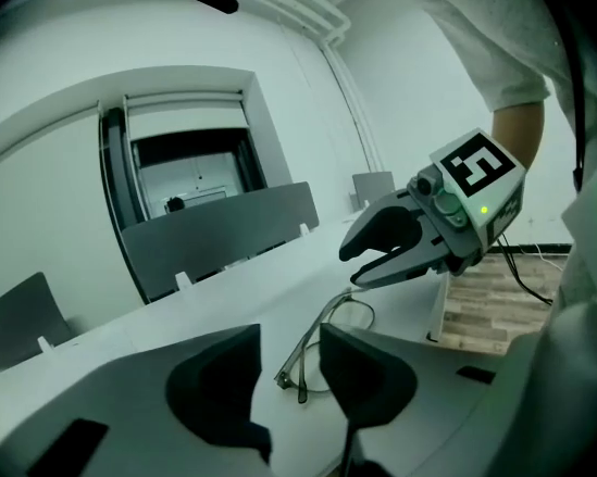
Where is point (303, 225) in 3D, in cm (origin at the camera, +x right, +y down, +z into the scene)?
(2.7, -6.6, 81.8)

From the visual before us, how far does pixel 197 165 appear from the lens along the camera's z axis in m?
1.025

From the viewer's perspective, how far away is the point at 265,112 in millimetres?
836

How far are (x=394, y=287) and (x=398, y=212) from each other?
0.112 m

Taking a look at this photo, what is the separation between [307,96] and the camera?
105.7 centimetres

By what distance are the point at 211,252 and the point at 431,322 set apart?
2.002 feet

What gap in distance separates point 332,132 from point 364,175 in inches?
17.83

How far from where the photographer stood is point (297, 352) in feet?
0.487

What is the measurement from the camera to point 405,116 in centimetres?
133.9

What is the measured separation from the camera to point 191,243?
501 millimetres

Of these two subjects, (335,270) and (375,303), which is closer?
(375,303)

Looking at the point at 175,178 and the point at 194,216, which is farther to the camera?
the point at 175,178

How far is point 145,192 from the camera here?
80.7cm

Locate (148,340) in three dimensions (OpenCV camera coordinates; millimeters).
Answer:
(-288, 196, 212)

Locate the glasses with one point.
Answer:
(302, 349)

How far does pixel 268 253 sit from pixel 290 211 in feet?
0.798

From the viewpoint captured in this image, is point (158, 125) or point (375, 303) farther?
point (158, 125)

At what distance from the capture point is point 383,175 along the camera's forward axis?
4.700 feet
